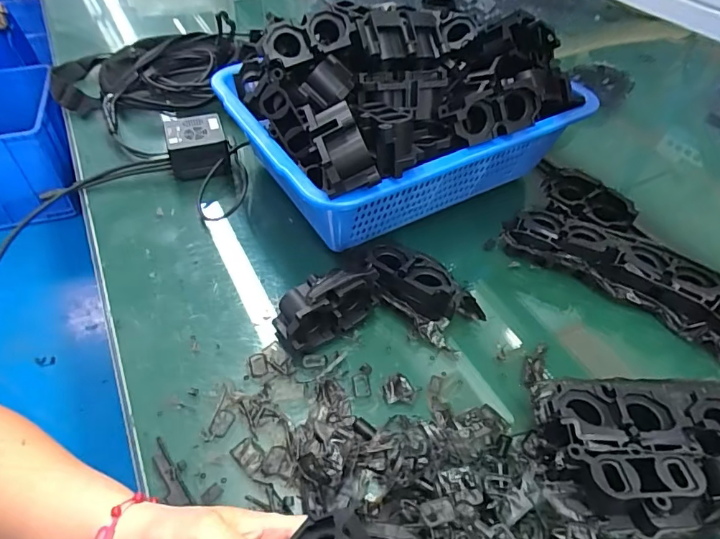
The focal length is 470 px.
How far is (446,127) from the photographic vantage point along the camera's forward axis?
1.626ft

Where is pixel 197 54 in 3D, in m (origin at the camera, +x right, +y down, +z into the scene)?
(-0.299, -0.395, 0.849)

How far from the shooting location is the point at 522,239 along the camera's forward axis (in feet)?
1.79

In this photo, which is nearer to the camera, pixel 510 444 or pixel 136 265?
pixel 510 444

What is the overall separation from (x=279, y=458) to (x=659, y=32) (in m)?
1.25

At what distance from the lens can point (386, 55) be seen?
0.51 metres

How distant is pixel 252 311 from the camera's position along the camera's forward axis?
1.43 m

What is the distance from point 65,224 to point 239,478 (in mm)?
1709

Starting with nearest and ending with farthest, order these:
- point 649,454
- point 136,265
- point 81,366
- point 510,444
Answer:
point 649,454, point 510,444, point 136,265, point 81,366

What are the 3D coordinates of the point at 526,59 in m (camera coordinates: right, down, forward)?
(0.190, -0.241, 0.560)

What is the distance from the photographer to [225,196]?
656 mm

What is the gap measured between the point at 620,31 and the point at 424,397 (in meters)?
1.09

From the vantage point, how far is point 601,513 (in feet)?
1.16

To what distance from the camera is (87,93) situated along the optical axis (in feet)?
2.53

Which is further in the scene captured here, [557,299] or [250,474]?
[557,299]

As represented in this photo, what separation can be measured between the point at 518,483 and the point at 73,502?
316mm

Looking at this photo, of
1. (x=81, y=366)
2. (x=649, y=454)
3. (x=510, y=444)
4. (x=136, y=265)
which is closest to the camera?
(x=649, y=454)

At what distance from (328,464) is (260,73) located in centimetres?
45.0

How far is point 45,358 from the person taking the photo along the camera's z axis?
1347 mm

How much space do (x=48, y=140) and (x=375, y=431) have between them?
5.802ft

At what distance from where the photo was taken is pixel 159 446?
1.273 ft

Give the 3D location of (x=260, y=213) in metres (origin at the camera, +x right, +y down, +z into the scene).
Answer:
(-0.131, -0.072, 0.609)
